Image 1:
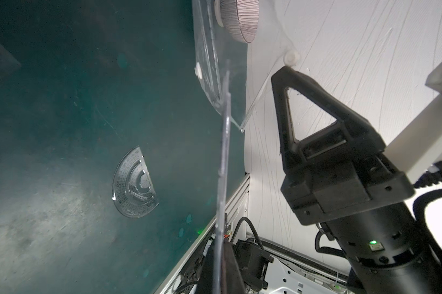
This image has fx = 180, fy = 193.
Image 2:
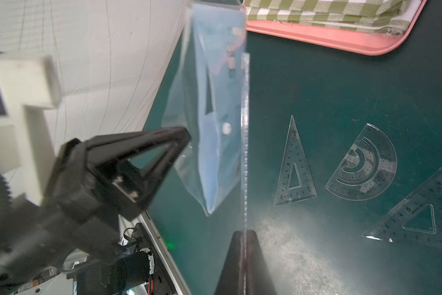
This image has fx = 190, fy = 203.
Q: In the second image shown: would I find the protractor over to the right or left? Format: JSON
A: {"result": "right"}
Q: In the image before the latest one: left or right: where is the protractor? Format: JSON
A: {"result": "left"}
